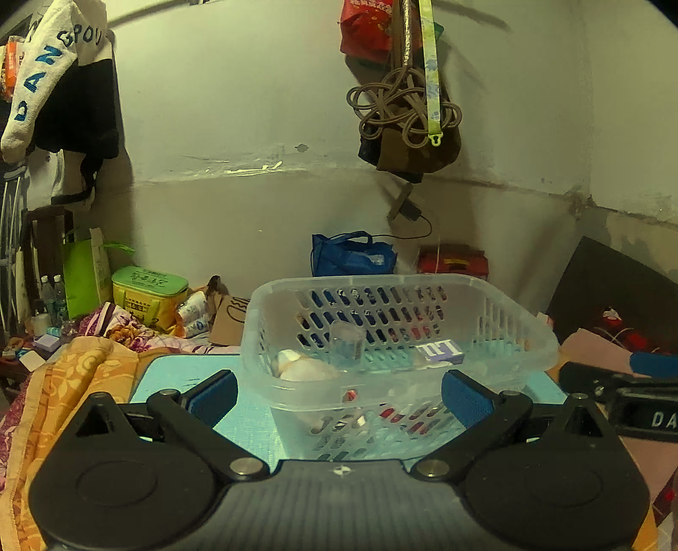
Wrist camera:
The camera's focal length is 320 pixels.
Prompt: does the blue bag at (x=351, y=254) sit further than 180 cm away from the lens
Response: No.

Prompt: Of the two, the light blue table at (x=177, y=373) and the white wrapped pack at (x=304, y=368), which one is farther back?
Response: The light blue table.

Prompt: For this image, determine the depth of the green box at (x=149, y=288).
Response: 91.4 cm.

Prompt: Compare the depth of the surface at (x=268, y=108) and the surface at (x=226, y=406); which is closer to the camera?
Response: The surface at (x=226, y=406).

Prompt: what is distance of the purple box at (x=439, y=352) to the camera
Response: 36.5 cm.

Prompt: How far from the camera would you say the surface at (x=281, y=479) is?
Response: 5.5 cm.

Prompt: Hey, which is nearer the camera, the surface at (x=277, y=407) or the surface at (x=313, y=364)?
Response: The surface at (x=277, y=407).

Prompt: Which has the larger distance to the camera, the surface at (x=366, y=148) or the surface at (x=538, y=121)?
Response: The surface at (x=538, y=121).

